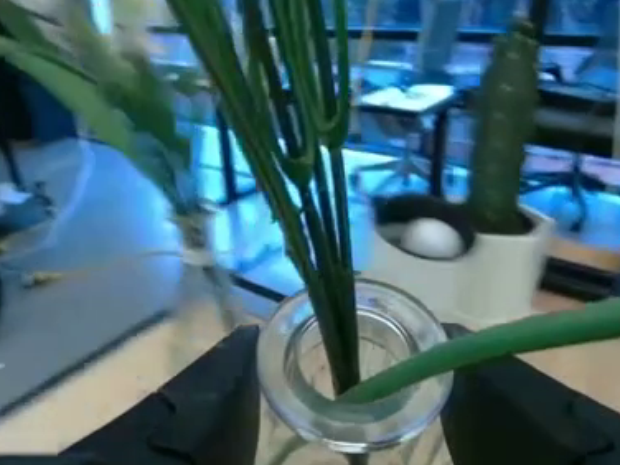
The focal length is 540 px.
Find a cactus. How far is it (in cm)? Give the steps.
Pixel: (505, 104)
Edge pixels: (495, 232), (512, 27)
Size in pixels = √((512 − 495)² + (232 − 27)²) = 206 px
True size ≈ 23.0 cm
Distance from the camera = focal length × true size / size in pixels = 540 × 23.0 / 206 = 60.3 cm
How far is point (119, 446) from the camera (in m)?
0.060
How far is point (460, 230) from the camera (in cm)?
55.5
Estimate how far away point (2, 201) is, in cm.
316.2
